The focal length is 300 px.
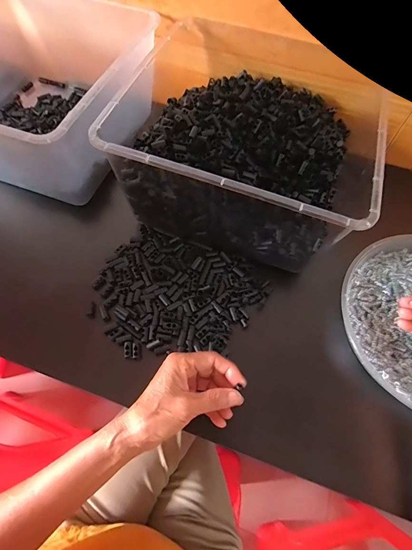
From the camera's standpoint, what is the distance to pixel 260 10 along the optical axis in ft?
1.336

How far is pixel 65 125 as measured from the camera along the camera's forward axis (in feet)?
1.074

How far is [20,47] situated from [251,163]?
518 millimetres

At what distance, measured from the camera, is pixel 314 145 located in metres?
0.418

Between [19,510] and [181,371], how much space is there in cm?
17.4

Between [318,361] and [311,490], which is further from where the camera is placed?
[311,490]

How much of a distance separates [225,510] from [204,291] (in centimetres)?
34.3

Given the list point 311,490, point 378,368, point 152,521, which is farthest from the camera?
point 311,490

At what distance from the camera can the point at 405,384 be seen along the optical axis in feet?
1.105

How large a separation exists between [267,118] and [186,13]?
201 mm

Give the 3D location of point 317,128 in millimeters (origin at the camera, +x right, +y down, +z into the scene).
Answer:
(157, -206, 424)

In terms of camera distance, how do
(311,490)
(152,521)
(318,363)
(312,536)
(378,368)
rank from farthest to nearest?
(311,490) → (312,536) → (152,521) → (318,363) → (378,368)

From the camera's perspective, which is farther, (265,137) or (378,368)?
(265,137)

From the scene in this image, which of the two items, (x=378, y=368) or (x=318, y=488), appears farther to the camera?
(x=318, y=488)

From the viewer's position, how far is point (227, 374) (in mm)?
308

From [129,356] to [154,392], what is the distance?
0.258ft

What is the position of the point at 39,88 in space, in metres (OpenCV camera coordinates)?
(-0.322, -0.361, 0.583)

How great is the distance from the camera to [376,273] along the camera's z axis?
1.310ft

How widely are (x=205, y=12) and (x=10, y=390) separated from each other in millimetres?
1188

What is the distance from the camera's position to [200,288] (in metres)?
0.390

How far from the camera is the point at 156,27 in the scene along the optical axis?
0.442 meters

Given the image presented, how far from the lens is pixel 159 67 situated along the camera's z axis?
0.487 meters

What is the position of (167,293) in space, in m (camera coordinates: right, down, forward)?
(-0.049, 0.024, 0.388)
